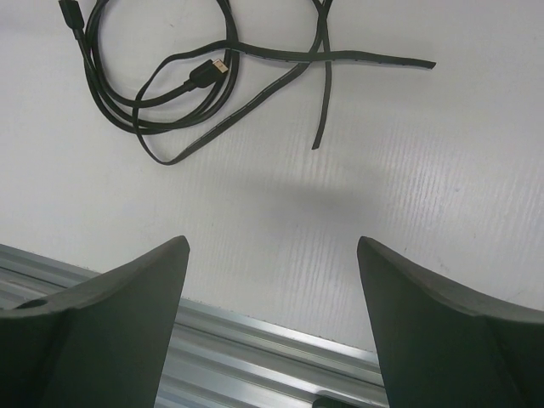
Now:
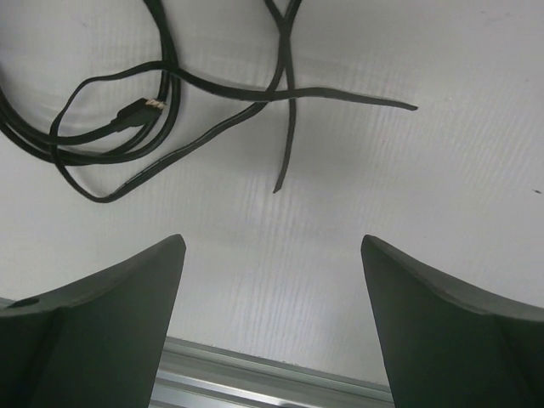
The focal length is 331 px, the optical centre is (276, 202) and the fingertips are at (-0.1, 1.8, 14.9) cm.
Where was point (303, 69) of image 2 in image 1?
[337, 38]
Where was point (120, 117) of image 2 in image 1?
[191, 77]
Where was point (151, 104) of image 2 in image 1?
[216, 65]
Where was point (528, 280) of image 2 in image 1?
out of view
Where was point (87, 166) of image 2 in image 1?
[158, 135]
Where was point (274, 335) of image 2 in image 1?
[311, 304]
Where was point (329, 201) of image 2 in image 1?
[362, 158]
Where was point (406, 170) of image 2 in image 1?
[431, 125]
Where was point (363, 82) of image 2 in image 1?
[388, 44]
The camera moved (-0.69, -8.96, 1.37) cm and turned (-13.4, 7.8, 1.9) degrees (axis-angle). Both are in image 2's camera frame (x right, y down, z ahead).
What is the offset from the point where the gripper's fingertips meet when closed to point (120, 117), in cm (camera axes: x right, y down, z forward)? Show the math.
In image 1: (191, 77)
Lens distortion: small
Without the rotation = (191, 77) rotated by (13.4, -7.8, -1.9) degrees = (119, -27)
Shift in y = -27 − 117 = -144 px
Pixels from centre = -27 − 202 = -229 px
Depth = (focal length × move down − pixels from centre × move ahead) / shift = (331 × (-8.96) − (-229) × 1.37) / (-144) = (-2965.76 − (-313.73)) / (-144) = -2652.03 / (-144) = 18.4 cm
Right of the camera = (x − centre x) × depth / focal length = (120 − 276) × 18.4 / 331 = -8.7 cm
Down from the camera = (y − centre y) × depth / focal length = (117 − 202) × 18.4 / 331 = -4.7 cm
Offset = (right, down, depth) − fingertips = (-8.7, -4.7, 18.4) − (-0.1, 1.8, 14.9) = (-8.6, -6.5, 3.5) cm
If I closed now, would that point be between the fingertips? no
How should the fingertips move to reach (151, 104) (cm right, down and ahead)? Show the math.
In image 1: (216, 65)
Lens distortion: small
Without the rotation = (216, 65) rotated by (13.4, -7.8, -1.9) degrees = (149, -42)
Shift in y = -42 − 104 = -146 px
Pixels from centre = -42 − 202 = -244 px
Depth = (focal length × move down − pixels from centre × move ahead) / shift = (331 × (-8.96) − (-244) × 1.37) / (-146) = (-2965.76 − (-334.28)) / (-146) = -2631.48 / (-146) = 18.0 cm
Right of the camera = (x − centre x) × depth / focal length = (151 − 276) × 18.0 / 331 = -6.8 cm
Down from the camera = (y − centre y) × depth / focal length = (104 − 202) × 18.0 / 331 = -5.3 cm
Offset = (right, down, depth) − fingertips = (-6.8, -5.3, 18.0) − (-0.1, 1.8, 14.9) = (-6.7, -7.1, 3.1) cm
If I closed now, would that point be between the fingertips? no
